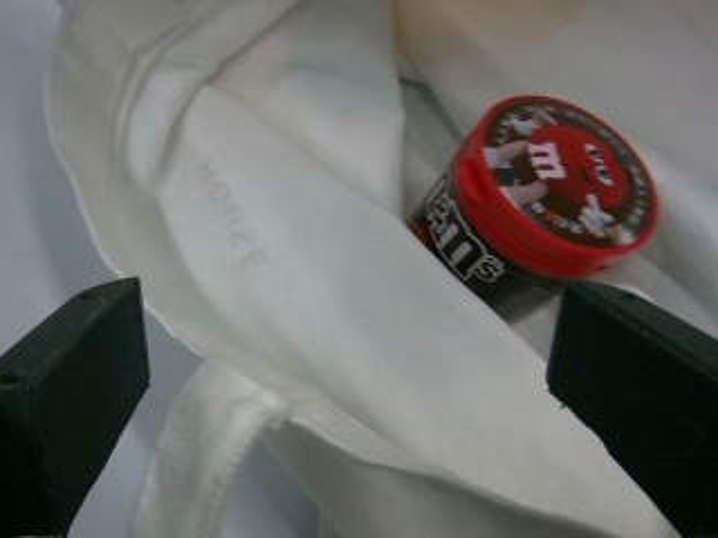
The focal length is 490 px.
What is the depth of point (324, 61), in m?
0.206
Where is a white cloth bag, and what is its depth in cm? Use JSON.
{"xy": [252, 151], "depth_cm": 18.7}
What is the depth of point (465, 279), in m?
0.172
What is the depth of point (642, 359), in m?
0.072
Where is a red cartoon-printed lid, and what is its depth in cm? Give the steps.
Position in the image: (553, 184)
Opposite edges: (473, 131), (636, 247)
Apparent span = √((636 - 473)² + (247 - 131)²) = 200 px
Actual span ≈ 6.0 cm
Distance from the camera = focal length · actual span / apparent span = 490 · 6.0 / 200 = 14.7 cm
